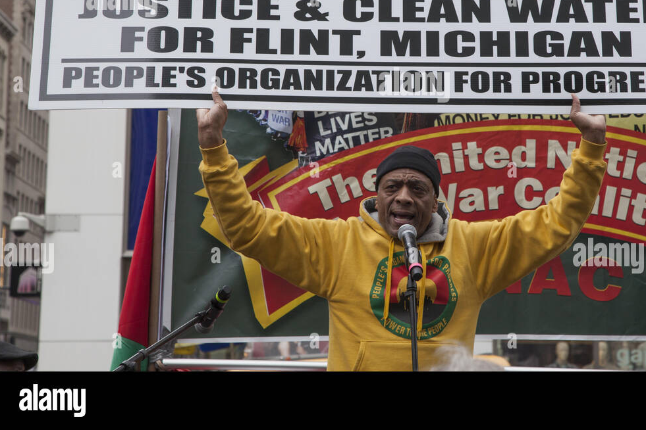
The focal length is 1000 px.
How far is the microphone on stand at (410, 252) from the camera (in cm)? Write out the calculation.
Edge pixels: (405, 224), (416, 281)
Real size ≈ 21.6 cm
Apparent size = sqrt((416 - 405)^2 + (281 - 224)^2) = 58 px
Depth = focal length * real size / apparent size = 1000 * 21.6 / 58 = 372.4 cm
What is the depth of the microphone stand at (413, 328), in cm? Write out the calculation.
Edge pixels: (410, 272), (412, 371)
Real size ≈ 34.8 cm
Apparent size = sqrt((412 - 410)^2 + (371 - 272)^2) = 99 px
Depth = focal length * real size / apparent size = 1000 * 34.8 / 99 = 351.5 cm
